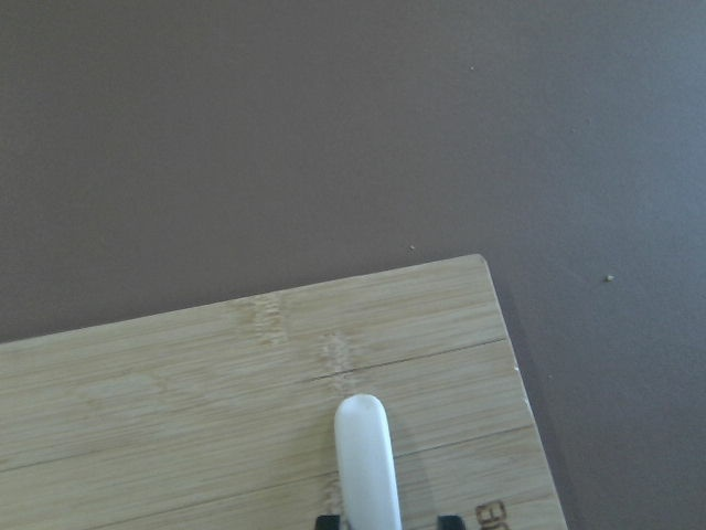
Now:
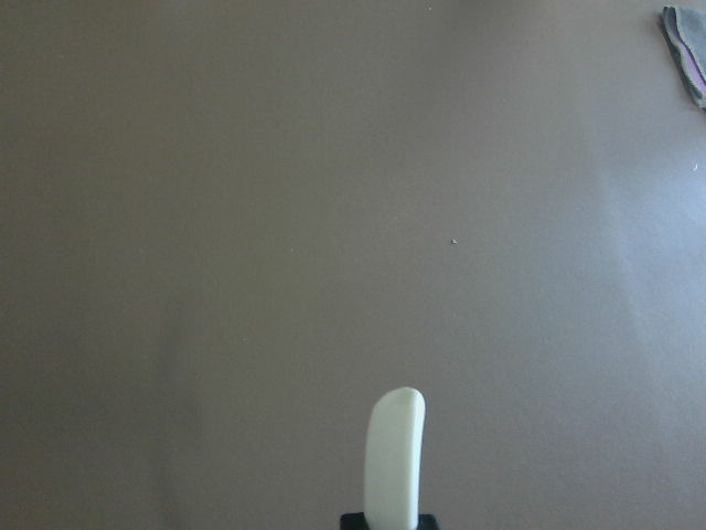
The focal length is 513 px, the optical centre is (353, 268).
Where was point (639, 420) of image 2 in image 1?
out of view
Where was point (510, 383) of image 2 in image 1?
out of view
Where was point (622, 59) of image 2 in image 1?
out of view
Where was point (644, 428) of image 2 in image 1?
out of view
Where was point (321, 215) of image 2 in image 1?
out of view
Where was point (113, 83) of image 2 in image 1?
out of view
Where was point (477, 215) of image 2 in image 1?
out of view
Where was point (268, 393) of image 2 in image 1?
out of view
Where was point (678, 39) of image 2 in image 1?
out of view
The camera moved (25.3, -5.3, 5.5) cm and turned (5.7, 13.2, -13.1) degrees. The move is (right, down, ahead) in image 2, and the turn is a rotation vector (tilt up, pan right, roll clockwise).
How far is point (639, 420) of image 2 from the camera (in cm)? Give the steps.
Same point in image 1: out of view, so can't triangulate
Depth by eye: about 33.1 cm
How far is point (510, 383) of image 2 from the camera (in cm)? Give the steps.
Same point in image 1: out of view, so can't triangulate
Depth by eye: about 30.5 cm
